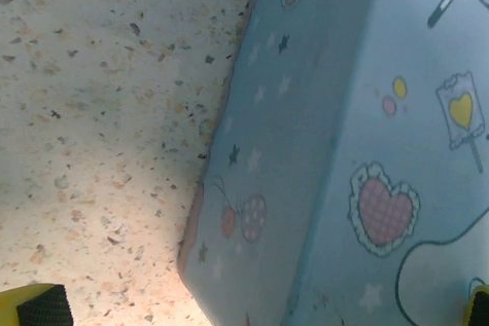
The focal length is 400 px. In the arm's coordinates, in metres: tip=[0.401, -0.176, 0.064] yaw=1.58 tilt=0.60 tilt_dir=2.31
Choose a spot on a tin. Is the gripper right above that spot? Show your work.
Tin: pixel (392, 120)
Going straight down, the gripper lands at: (263, 306)
Error right in the image ≈ 0.017 m
Error up in the image ≈ 0.043 m
Image right, in the arm's axes = (cos(yaw), sin(yaw)) = (cos(1.58), sin(1.58)) = (-0.009, 1.000)
Image up, in the arm's axes = (-sin(yaw), cos(yaw)) = (-1.000, -0.009)
Move = error right × image right + error up × image up = 0.017 × (-0.009, 1.000) + 0.043 × (-1.000, -0.009) = (-0.043, 0.017) m
Goal = tip + move = (0.401, -0.176) + (-0.043, 0.017) = (0.358, -0.159) m
Length of the move = √((-0.043)² + 0.017²) = 0.046 m
Lined up (within 0.02 m)? 0.046 ≥ 0.02, so no
